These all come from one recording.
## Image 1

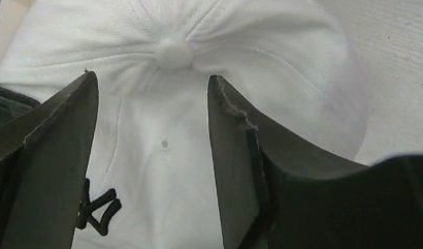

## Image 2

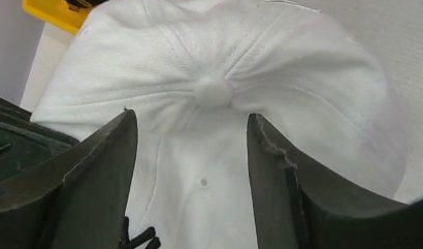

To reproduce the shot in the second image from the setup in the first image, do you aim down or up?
Up.

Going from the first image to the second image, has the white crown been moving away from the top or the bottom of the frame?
The top.

